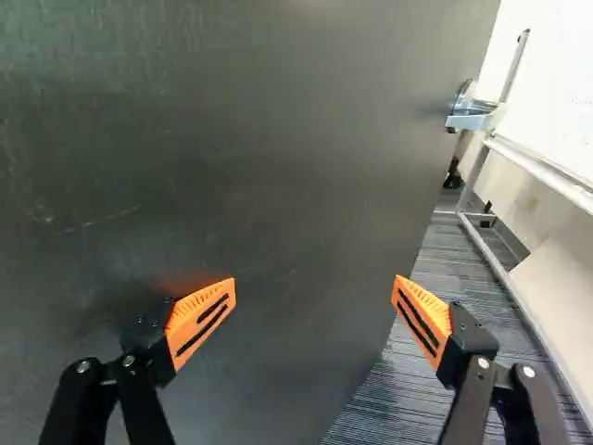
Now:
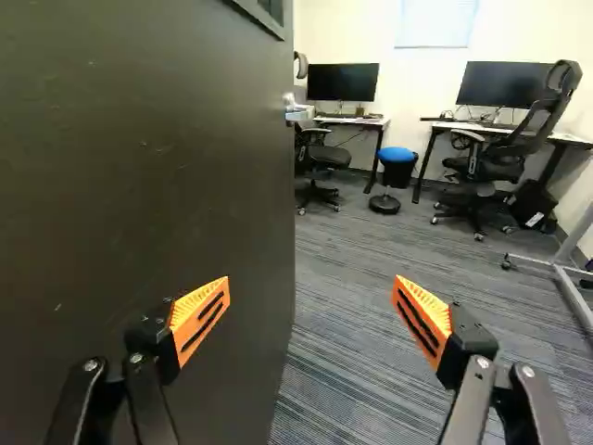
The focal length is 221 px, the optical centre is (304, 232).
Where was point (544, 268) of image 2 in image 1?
[451, 217]
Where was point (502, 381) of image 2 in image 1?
on the gripper
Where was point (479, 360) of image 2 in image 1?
on the gripper
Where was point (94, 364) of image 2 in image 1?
on the gripper
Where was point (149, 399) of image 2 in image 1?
on the gripper
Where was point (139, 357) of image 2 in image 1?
on the gripper
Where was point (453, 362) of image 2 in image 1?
on the gripper
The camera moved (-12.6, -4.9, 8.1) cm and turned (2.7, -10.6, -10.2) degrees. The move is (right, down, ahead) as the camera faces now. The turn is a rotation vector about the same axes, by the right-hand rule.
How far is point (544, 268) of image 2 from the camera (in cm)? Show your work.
Same point in image 1: (451, 217)
Lens distortion: too large to triangulate
Depth ≈ 150.1 cm
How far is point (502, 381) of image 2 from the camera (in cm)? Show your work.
Same point in image 1: it moves with the camera, so can't triangulate
Depth ≈ 10.0 cm
